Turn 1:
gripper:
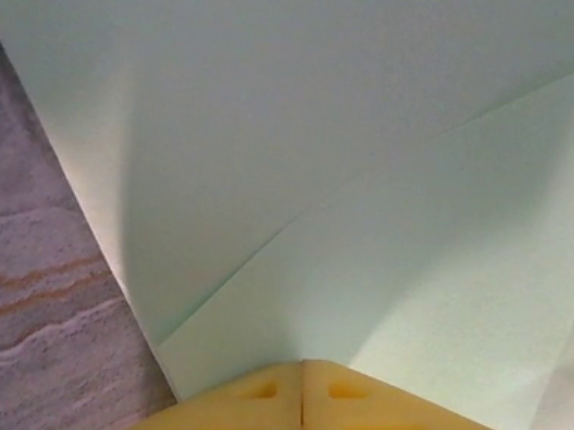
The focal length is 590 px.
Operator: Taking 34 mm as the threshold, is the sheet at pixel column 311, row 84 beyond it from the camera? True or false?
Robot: true
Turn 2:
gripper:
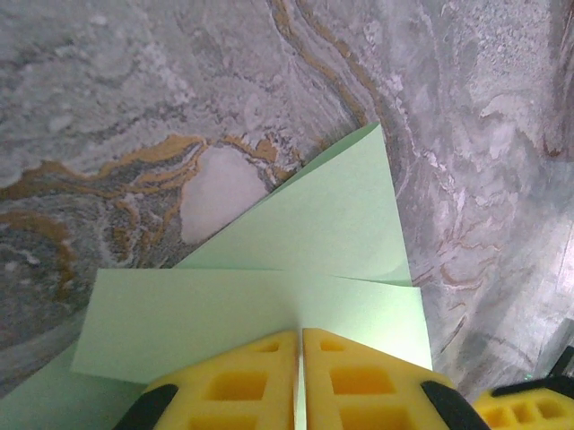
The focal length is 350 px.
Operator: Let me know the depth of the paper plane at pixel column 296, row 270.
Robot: 84 mm
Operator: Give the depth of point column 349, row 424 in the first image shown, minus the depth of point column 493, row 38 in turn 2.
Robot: -51 mm
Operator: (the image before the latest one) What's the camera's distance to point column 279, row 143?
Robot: 82 mm
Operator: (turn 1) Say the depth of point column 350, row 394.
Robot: 80 mm
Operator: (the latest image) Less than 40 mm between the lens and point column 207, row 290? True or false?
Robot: false
